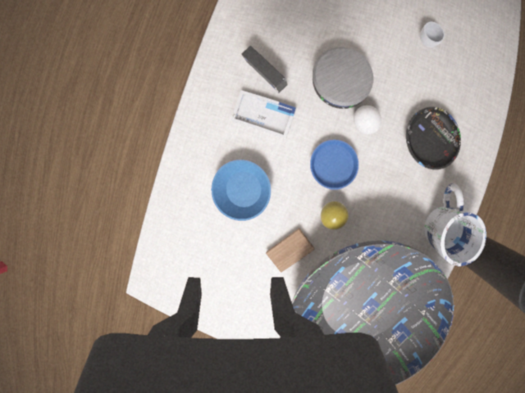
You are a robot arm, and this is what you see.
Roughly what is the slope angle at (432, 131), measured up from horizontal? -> 0°
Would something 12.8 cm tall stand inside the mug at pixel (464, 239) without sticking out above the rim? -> No
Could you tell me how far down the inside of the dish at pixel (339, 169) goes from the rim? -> 1.1 cm
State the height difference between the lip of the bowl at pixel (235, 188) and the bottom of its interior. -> 2.1 cm
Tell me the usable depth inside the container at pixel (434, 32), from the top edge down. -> 1.9 cm
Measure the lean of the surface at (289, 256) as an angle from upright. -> 90°
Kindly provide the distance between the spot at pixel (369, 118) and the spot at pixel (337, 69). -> 7.9 cm
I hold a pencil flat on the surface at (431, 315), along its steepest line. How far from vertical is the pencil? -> 32°
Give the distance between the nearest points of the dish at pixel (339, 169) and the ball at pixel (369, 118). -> 2.4 cm
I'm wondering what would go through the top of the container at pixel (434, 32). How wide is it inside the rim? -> 3.1 cm
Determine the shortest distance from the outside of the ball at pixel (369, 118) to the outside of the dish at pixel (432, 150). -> 4.0 cm
